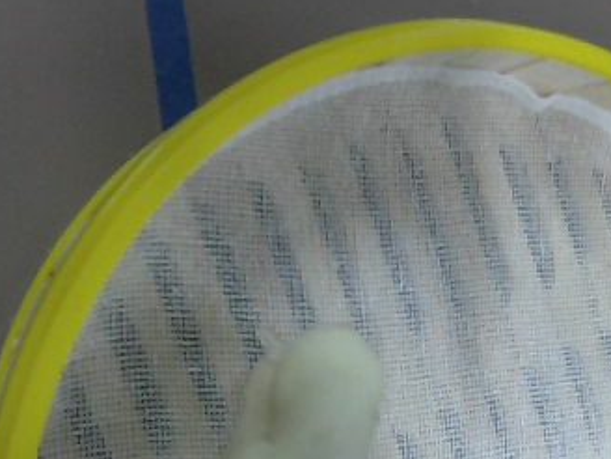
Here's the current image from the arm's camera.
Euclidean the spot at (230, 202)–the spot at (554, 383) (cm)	10.5
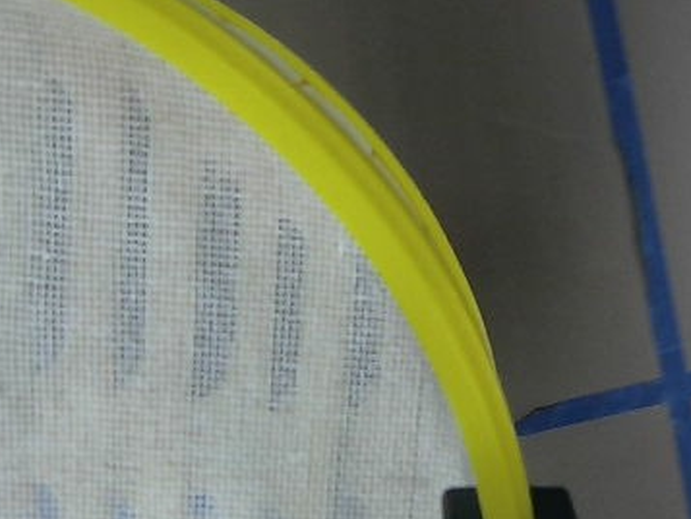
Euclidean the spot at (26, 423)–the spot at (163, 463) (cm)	2.6
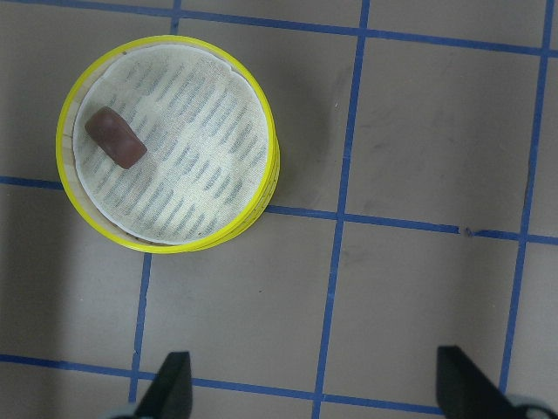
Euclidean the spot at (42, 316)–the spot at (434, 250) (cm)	52.5
